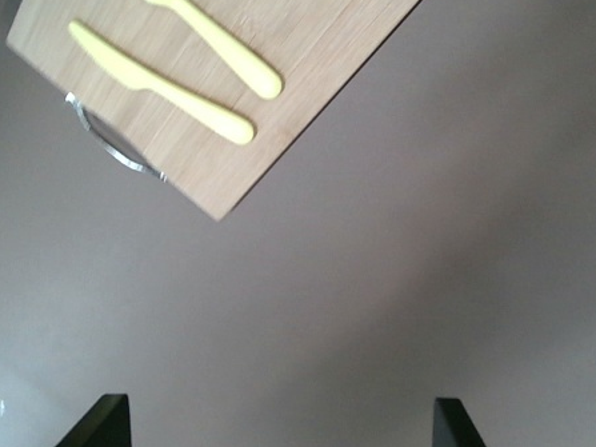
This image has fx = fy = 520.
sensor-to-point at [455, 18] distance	36.0 cm.
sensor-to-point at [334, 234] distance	46.8 cm.
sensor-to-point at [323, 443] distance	60.6 cm.
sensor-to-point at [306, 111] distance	41.1 cm.
